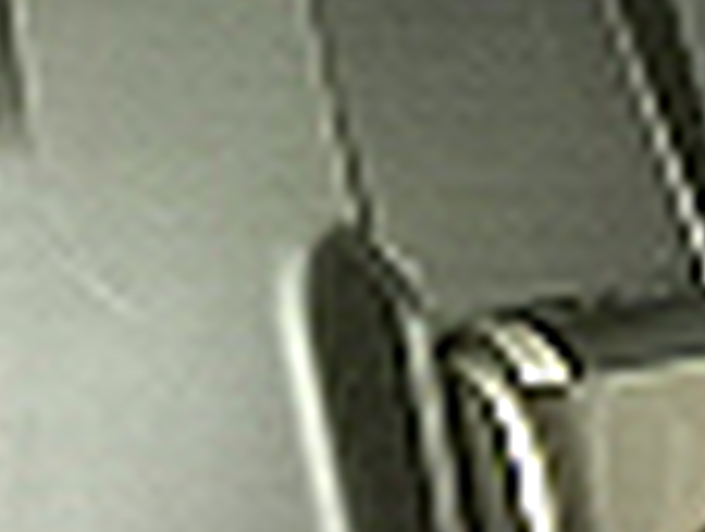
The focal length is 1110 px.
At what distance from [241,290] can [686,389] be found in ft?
0.637

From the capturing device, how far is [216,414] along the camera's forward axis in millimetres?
421

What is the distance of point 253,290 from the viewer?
0.440 meters

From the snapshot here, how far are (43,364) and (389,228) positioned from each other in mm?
164

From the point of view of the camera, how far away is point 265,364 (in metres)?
0.432

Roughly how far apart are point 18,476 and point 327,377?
0.378ft

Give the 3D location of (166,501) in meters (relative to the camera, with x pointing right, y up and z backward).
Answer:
(-0.066, -0.085, -0.407)

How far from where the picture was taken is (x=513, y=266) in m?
0.511

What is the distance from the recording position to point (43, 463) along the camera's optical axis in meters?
0.401

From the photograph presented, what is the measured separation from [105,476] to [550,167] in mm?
256

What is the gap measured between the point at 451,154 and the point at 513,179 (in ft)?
0.105

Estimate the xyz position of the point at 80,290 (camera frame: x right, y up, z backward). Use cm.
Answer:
(-9.9, -1.0, -42.4)

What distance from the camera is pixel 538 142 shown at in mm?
537

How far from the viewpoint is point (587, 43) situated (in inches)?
22.37

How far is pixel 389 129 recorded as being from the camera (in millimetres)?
520

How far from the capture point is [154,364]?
42.2 centimetres

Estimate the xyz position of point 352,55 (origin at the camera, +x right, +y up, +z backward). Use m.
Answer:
(0.002, 0.099, -0.534)

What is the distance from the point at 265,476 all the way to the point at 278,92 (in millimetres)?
160
